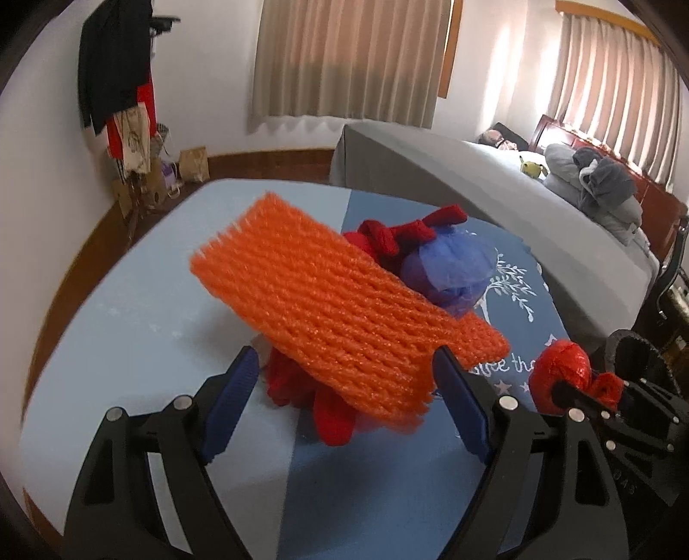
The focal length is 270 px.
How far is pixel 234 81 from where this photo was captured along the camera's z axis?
1.328 meters

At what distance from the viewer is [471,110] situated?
208.8 centimetres

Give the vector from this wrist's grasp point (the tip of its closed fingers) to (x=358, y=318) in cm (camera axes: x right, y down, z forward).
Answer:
(0.5, -2.0, -2.2)

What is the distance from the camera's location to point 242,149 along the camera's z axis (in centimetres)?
174.0

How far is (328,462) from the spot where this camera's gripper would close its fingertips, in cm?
7.8

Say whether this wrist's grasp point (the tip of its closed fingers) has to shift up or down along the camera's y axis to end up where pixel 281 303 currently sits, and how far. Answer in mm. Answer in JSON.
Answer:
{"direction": "up", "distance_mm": 26}

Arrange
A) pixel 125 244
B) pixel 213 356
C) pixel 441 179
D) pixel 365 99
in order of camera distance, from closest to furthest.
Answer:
1. pixel 213 356
2. pixel 441 179
3. pixel 125 244
4. pixel 365 99

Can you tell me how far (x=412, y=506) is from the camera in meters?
0.117

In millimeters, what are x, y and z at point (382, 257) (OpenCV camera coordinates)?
(20, -15, 153)

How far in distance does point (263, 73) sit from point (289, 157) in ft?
2.402

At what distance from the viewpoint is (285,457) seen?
5.39 inches

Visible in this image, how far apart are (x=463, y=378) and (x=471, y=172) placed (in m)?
1.030

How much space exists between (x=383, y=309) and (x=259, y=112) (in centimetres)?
197.3

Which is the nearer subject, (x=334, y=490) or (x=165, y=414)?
(x=165, y=414)

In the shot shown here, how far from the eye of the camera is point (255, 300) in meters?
0.108

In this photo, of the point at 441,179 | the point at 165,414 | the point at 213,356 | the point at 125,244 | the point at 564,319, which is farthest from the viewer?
the point at 125,244

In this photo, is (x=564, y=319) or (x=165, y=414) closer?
(x=165, y=414)

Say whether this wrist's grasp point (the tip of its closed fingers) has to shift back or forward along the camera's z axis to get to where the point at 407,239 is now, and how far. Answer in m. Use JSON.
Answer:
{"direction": "forward", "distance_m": 0.025}

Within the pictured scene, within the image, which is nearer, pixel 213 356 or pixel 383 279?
pixel 383 279

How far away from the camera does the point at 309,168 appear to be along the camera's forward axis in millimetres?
1984

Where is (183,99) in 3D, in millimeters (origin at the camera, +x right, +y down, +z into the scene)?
(-1158, -1295, 1258)

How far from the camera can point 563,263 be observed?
19.27 inches

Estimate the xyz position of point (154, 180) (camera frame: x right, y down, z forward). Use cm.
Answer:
(-121.0, -64.4, 123.9)

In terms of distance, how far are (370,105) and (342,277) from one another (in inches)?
84.72

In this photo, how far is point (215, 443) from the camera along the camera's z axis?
59 mm

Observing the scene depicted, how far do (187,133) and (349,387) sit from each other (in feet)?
7.000

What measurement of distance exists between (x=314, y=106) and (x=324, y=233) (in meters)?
1.991
